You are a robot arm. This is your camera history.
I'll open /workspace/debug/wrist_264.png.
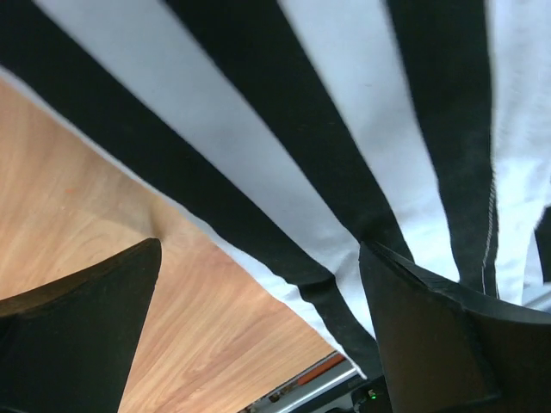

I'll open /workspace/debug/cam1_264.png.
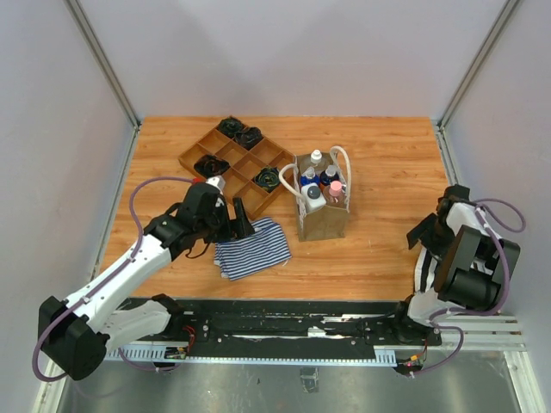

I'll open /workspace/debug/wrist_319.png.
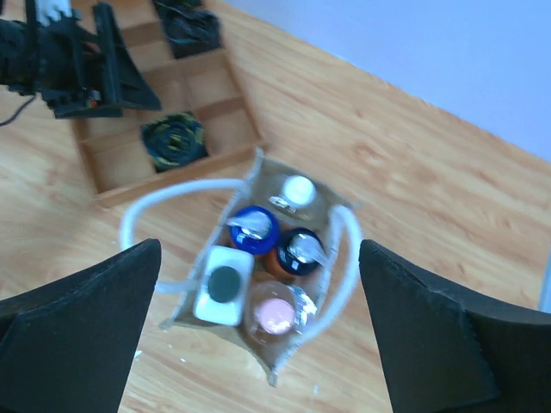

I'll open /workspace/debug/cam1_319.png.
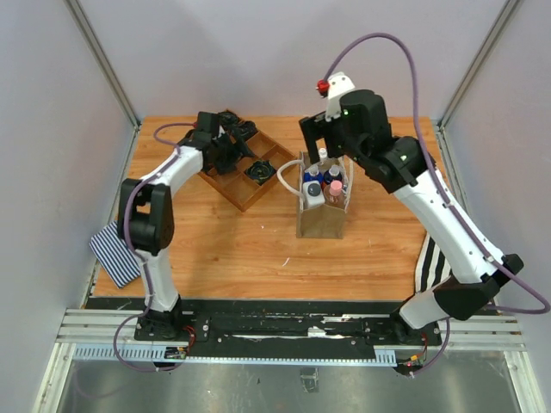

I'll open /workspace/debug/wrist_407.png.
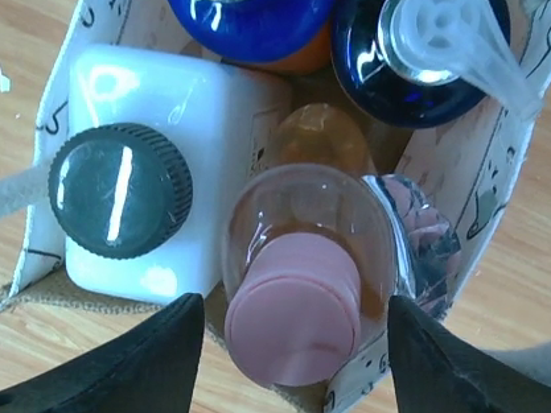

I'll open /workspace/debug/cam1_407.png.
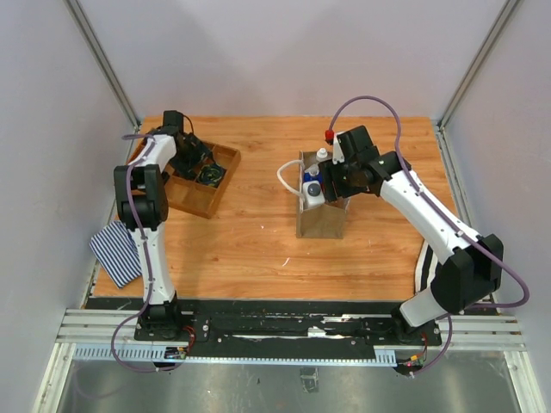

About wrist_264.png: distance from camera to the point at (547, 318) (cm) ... 6.5
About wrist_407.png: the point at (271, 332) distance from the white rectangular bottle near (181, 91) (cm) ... 7.1
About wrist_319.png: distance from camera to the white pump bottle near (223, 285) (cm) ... 31.9
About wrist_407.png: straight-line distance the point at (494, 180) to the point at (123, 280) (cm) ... 11.4
